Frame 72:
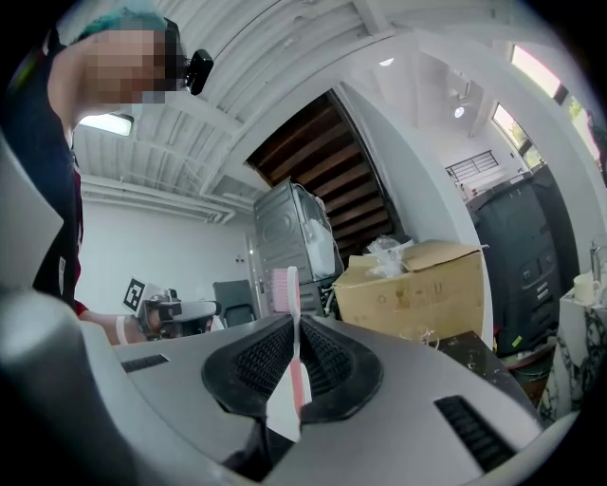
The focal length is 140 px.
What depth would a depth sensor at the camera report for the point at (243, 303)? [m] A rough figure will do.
2.1 metres
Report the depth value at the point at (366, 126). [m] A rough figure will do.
1.2 metres
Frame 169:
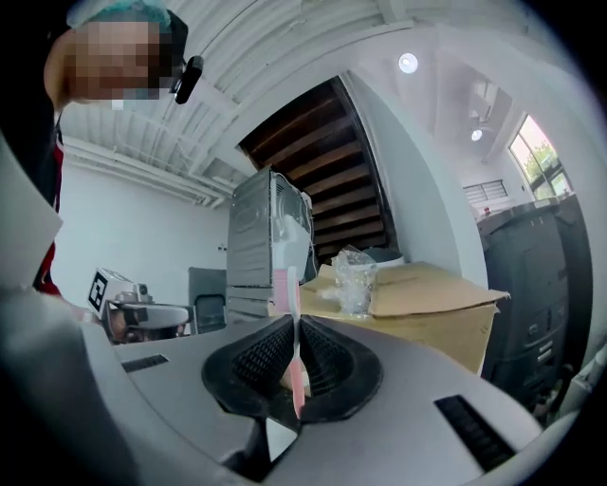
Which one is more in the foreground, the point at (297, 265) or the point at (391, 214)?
the point at (297, 265)
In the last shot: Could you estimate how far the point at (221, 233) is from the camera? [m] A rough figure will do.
2.4 metres
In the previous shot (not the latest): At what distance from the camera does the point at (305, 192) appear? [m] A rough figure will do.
1.2 metres
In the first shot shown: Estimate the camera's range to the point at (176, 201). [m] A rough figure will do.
1.7 metres
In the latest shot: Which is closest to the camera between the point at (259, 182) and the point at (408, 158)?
the point at (408, 158)
